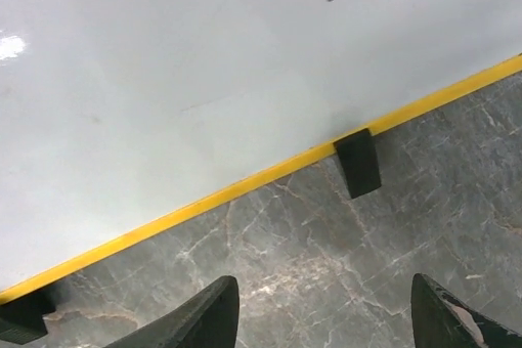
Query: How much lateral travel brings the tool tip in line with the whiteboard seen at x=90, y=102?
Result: 61mm left, approximately.
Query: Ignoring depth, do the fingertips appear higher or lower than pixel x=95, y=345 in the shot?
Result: In the shot, the fingertips appear higher than pixel x=95, y=345.
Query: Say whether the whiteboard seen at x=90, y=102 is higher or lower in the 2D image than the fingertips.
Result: The whiteboard seen at x=90, y=102 is higher in the 2D image.
